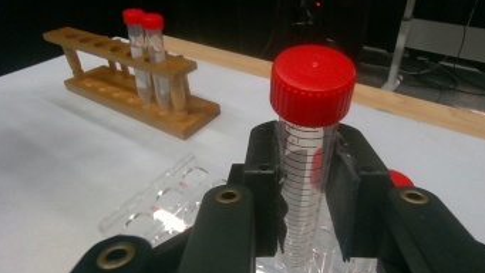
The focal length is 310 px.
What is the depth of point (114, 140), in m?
0.36
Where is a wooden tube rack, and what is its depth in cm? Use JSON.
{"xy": [104, 84], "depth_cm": 44.1}
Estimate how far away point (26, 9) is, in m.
0.96
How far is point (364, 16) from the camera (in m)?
1.54
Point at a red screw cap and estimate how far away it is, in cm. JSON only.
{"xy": [152, 22], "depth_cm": 30.8}
